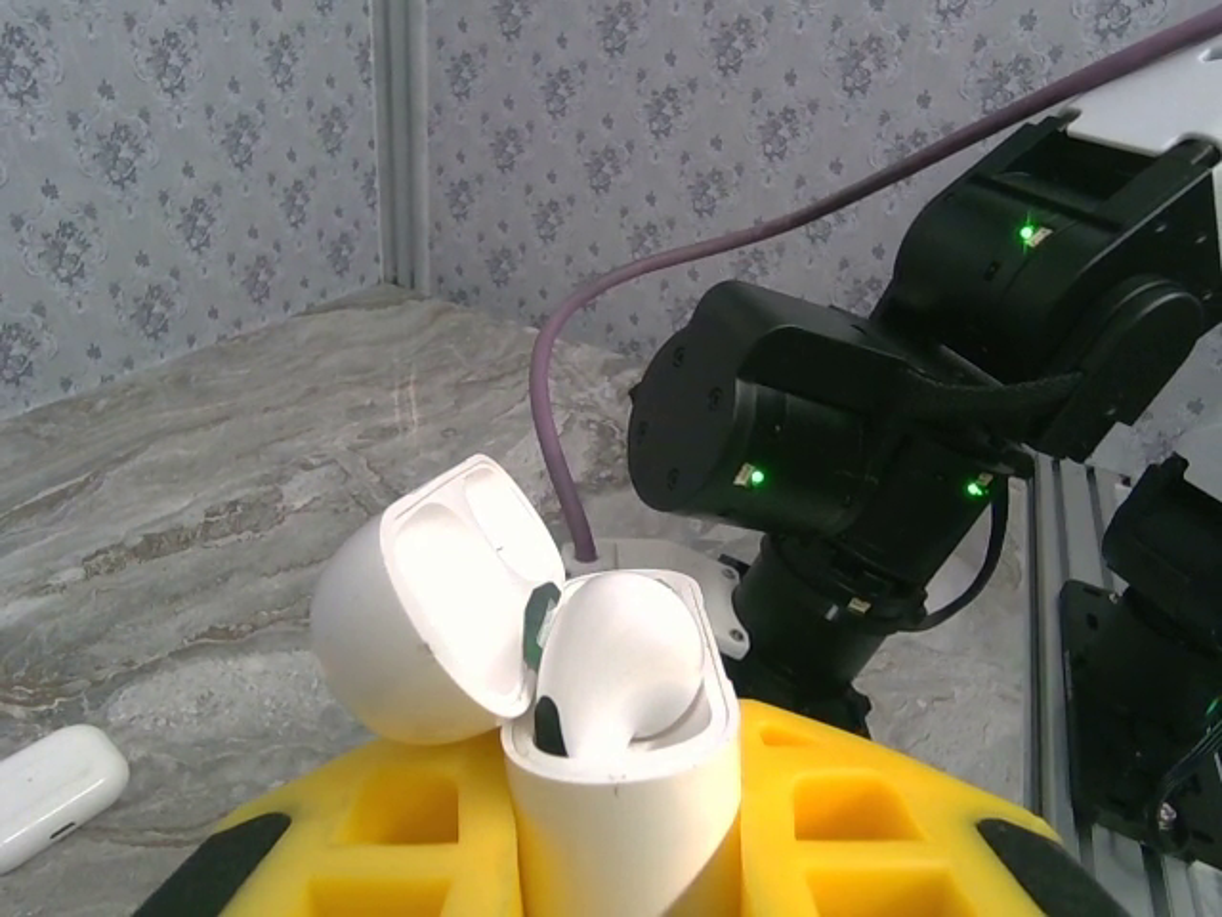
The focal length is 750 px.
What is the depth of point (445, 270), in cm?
91.2
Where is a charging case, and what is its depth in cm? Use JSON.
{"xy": [417, 612], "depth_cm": 5.7}
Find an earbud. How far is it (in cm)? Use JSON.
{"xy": [621, 667], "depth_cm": 6.4}
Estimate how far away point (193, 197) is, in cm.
65.3
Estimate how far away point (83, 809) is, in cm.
29.8
